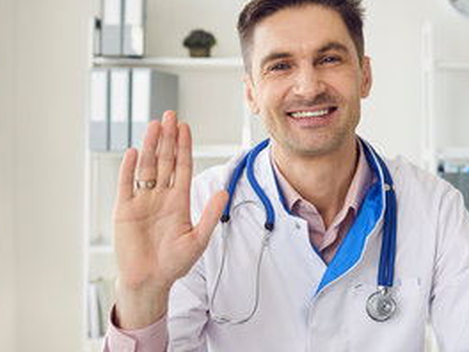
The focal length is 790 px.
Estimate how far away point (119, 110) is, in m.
3.020
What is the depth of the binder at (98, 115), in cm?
302.3
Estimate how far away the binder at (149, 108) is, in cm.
301.2
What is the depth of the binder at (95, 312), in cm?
311.5
